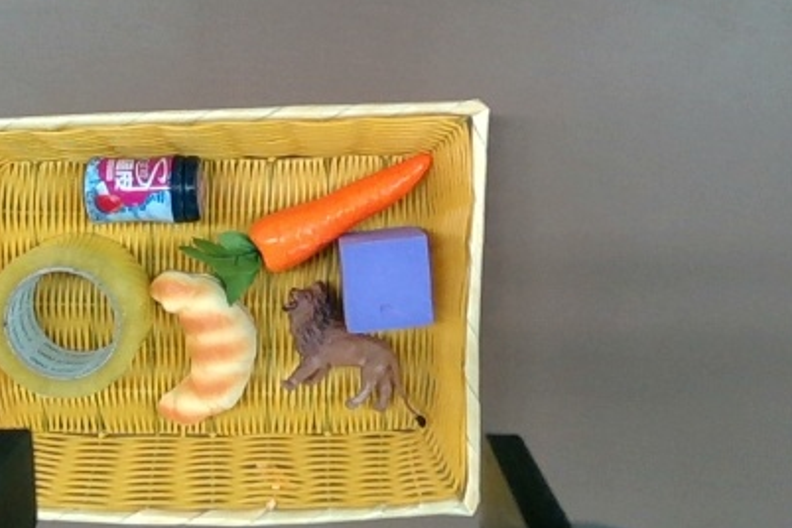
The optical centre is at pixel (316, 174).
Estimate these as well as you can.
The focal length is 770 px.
Along the camera axes (x right, y down, z forward), how far is the tape from the camera in each direction? Give signed values in millimeters. Answer: (-203, 133, 545)
